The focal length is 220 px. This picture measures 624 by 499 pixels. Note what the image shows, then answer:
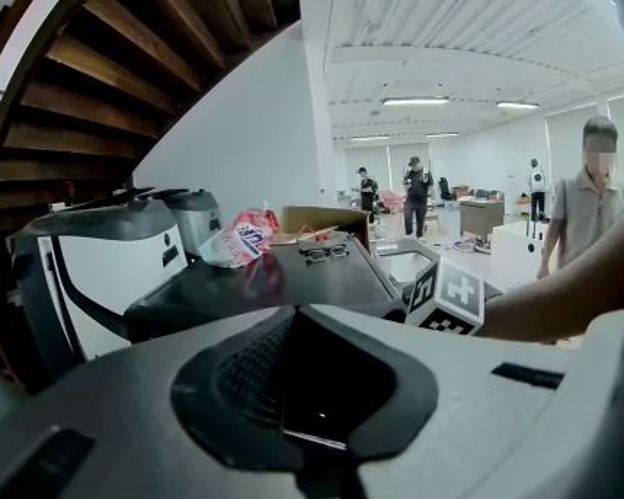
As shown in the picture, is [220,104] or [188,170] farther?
[188,170]

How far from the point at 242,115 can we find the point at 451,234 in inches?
181.71

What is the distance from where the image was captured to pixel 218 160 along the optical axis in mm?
1595

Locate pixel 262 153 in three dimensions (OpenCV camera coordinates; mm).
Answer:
(-395, -764, 1613)

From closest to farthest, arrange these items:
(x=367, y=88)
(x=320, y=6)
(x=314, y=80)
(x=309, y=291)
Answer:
(x=309, y=291) → (x=320, y=6) → (x=314, y=80) → (x=367, y=88)

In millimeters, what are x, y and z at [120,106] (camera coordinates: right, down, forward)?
(-1320, -912, 964)

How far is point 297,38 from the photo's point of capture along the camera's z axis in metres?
1.29

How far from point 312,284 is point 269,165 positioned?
1382mm

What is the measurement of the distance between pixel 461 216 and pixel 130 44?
17.870 feet

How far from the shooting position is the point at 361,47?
5.920 ft

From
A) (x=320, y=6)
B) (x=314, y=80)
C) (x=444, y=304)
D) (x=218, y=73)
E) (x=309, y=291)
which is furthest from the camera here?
(x=314, y=80)

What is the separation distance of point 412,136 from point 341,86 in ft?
9.04

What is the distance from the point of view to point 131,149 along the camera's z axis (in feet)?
4.54

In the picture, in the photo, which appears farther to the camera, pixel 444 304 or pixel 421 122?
pixel 421 122

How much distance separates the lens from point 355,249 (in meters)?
0.77

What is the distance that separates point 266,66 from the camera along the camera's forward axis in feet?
4.45

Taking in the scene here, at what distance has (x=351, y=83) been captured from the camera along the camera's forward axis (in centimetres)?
276.9

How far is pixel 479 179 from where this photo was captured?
4.94m

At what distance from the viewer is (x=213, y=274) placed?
2.060 feet

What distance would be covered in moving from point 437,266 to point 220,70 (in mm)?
1971

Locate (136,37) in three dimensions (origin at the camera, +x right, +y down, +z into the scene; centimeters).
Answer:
(-88.9, -102.5, 56.6)

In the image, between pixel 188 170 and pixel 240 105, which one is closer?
pixel 240 105

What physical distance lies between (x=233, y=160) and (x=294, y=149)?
1.690 feet
